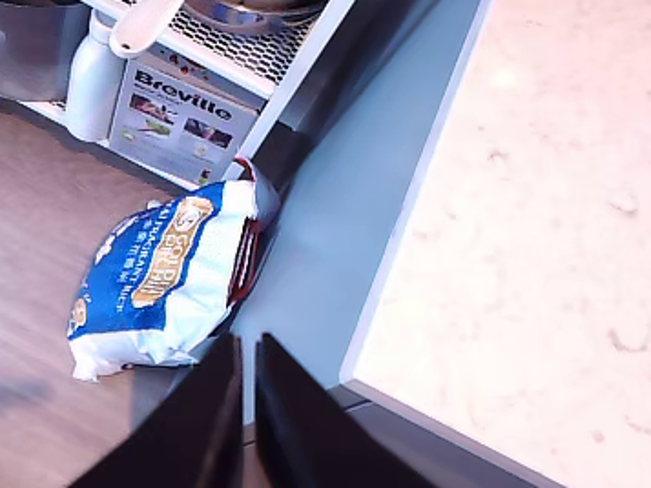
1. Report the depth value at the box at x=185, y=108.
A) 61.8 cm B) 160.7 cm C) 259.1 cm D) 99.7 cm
D) 99.7 cm
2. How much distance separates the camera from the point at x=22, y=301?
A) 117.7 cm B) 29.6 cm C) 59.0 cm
A) 117.7 cm
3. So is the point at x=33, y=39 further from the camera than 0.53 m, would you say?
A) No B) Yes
B) Yes
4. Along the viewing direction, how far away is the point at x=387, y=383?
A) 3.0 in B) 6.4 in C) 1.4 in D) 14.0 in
D) 14.0 in
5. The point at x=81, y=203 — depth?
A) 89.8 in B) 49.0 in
B) 49.0 in
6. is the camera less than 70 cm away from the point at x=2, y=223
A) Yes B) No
B) No
